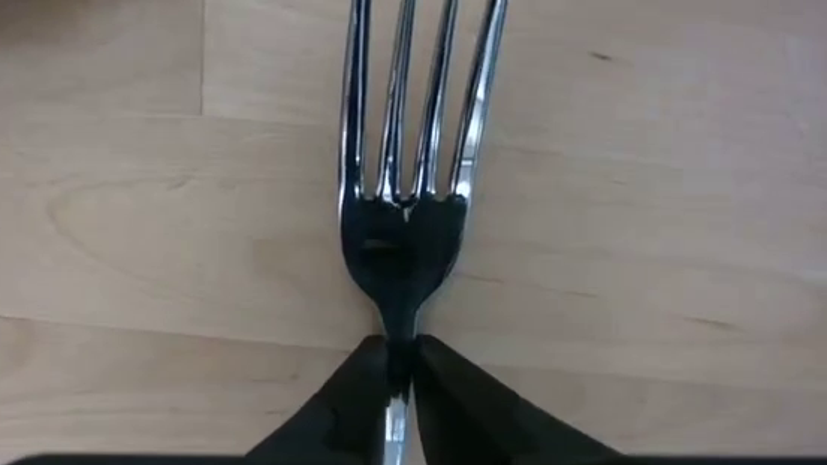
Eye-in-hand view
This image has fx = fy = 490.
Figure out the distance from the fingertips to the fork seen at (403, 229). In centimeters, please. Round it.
3 centimeters.
